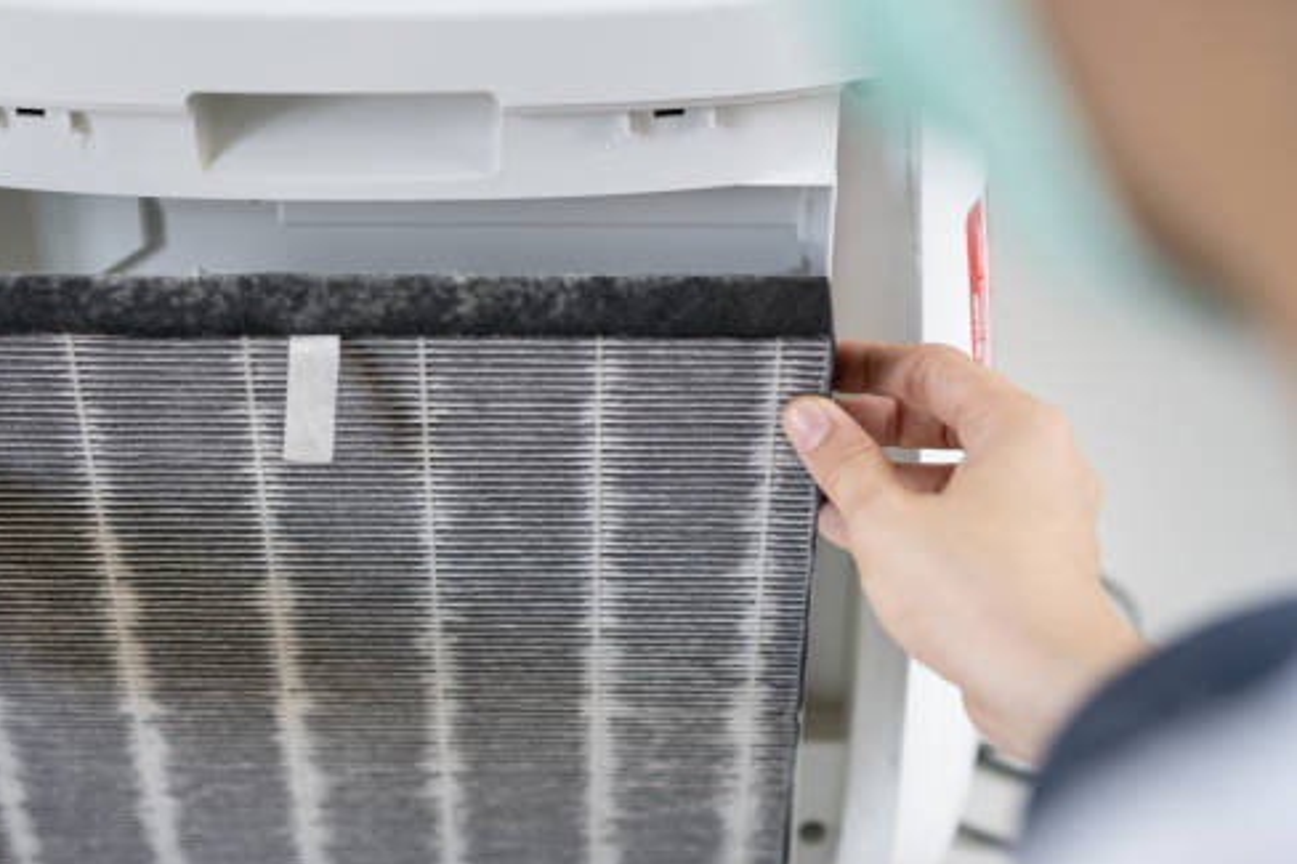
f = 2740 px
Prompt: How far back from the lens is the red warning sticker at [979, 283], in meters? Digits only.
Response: 0.991

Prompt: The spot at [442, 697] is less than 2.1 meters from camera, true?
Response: Yes

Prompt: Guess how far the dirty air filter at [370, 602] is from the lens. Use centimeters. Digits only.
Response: 98.3

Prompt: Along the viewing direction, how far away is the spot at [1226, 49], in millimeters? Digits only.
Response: 574

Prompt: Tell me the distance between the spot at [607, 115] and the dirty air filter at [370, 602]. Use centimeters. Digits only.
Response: 19.4

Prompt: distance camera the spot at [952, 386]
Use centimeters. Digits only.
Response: 93.8

